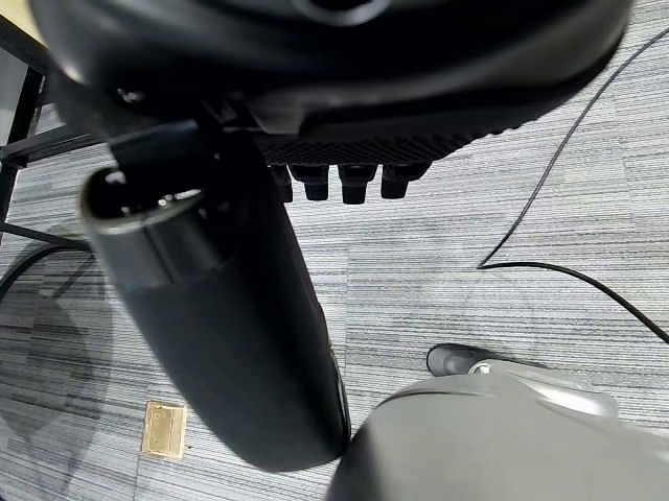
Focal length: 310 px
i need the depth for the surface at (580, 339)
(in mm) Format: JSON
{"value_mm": 526}

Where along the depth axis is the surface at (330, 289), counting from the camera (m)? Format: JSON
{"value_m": 0.673}

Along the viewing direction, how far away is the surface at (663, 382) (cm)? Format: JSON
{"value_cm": 48.2}

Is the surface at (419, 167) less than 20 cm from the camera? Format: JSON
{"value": true}

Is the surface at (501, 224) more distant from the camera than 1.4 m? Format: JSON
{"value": false}

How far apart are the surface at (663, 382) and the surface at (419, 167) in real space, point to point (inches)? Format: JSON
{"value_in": 25.9}

